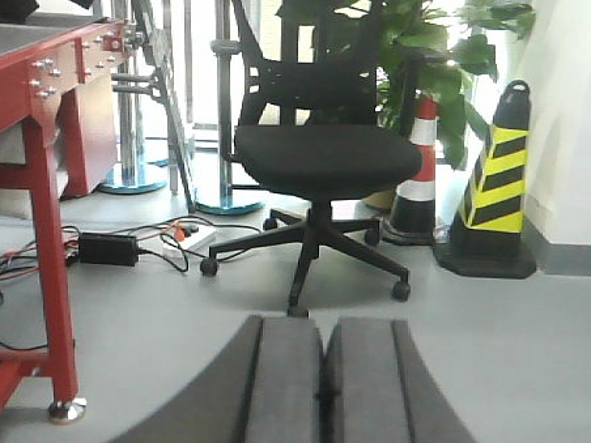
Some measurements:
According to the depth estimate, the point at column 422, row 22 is 217 cm from the camera.
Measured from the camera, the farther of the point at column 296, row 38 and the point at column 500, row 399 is the point at column 296, row 38.
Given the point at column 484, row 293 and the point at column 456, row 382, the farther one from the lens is the point at column 484, row 293.
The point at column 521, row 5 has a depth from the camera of 228 cm.
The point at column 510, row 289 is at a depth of 202 cm.
